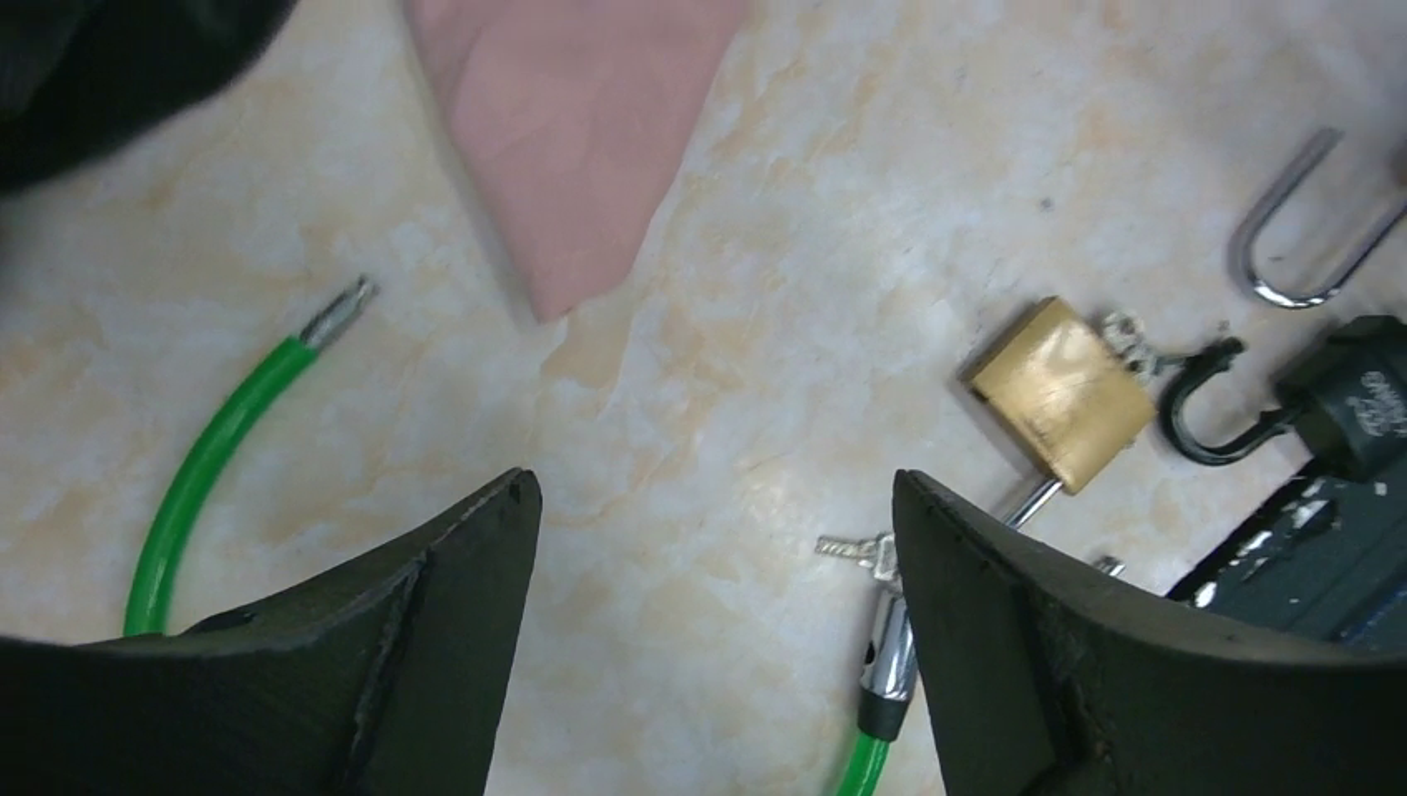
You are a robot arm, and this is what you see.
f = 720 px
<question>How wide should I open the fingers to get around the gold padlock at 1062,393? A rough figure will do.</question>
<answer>About 7 cm</answer>
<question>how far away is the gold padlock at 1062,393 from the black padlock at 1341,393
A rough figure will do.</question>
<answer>About 12 cm</answer>
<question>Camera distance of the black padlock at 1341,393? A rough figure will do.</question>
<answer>About 29 cm</answer>
